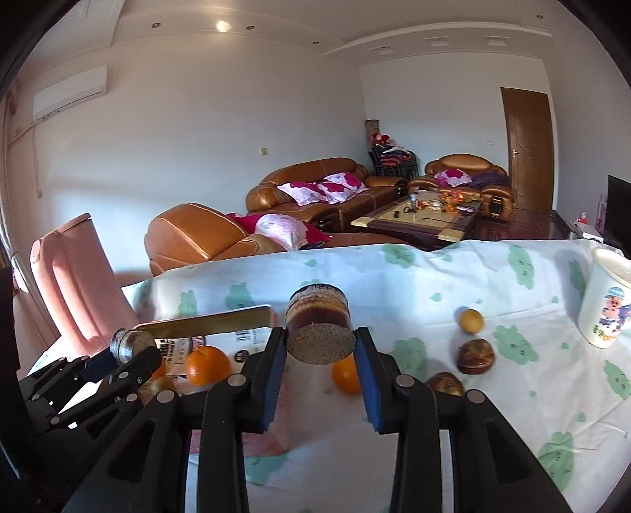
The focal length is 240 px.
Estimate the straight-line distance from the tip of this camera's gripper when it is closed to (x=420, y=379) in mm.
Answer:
128

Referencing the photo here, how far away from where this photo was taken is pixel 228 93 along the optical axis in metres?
2.082

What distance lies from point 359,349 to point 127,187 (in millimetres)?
2458

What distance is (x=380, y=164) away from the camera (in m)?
3.727

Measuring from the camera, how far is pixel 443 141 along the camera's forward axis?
3323 millimetres

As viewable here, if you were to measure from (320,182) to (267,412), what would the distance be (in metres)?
2.851

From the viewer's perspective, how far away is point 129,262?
1.788m

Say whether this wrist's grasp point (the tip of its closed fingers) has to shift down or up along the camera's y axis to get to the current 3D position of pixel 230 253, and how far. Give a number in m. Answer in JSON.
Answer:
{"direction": "up", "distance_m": 0.118}

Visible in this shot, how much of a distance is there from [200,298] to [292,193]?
224.4 centimetres

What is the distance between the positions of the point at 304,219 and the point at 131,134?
191.7 centimetres

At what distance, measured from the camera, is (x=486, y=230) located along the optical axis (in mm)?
2437

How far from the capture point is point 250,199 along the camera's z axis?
254.6cm

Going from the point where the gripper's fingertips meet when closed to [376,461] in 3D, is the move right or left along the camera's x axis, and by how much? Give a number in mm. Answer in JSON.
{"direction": "right", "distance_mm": 41}

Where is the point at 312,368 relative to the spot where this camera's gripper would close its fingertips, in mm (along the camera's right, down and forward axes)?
(-7, 61, 101)

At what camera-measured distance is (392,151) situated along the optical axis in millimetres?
3562

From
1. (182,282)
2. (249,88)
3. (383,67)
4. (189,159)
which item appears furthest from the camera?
(383,67)

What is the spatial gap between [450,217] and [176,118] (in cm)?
265.9

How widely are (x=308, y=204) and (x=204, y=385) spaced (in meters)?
2.205

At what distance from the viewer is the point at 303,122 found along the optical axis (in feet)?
9.686

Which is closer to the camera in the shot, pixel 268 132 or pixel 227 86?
pixel 227 86

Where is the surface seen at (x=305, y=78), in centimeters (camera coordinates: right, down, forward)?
(-19.0, -288.3, 276.8)

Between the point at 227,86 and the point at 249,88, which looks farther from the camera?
the point at 249,88

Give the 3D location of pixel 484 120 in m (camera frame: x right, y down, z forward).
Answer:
(2.725, -2.485, 2.687)

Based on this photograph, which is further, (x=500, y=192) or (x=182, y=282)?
(x=500, y=192)

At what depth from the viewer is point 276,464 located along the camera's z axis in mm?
140

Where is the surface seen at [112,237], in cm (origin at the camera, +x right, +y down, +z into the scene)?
(-187.8, -31.2, 160.8)

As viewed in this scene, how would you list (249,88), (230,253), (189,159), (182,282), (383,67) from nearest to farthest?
(182,282) < (230,253) < (189,159) < (249,88) < (383,67)
